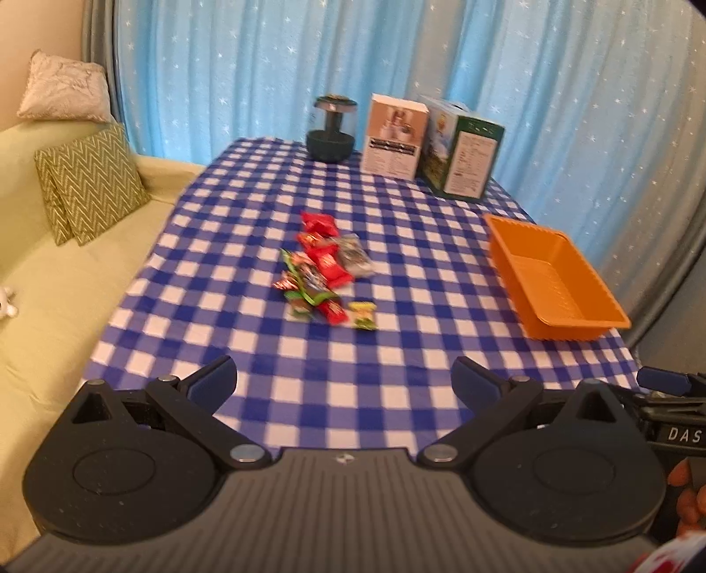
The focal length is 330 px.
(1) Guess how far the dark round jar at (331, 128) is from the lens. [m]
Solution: 0.772 meters.
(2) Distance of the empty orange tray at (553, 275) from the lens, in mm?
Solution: 564 millimeters.
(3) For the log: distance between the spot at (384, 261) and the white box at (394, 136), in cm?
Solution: 37.8 centimeters.
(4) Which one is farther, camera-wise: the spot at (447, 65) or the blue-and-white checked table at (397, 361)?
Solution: The spot at (447, 65).
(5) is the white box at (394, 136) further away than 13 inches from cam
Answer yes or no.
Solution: Yes.
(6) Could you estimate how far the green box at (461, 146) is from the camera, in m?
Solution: 0.652 meters.
